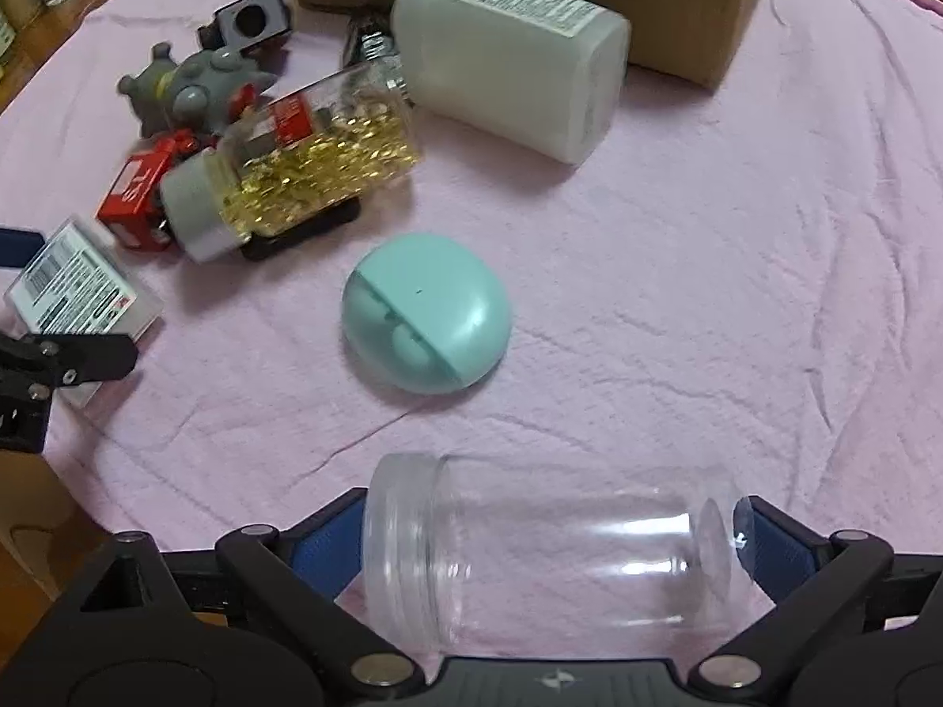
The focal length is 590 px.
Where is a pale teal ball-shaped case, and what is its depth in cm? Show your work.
Pixel: (426, 315)
Opposite edges: (370, 371), (481, 260)
Apparent size = sqrt((481 - 370)^2 + (371 - 260)^2) = 157 px
Physical size ≈ 5.1 cm
Depth = focal length * physical size / apparent size = 590 * 5.1 / 157 = 19.2 cm
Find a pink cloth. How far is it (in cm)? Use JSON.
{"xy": [830, 279], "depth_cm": 21.2}
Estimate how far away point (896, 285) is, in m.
0.21
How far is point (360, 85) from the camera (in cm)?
17.9
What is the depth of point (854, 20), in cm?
28.8
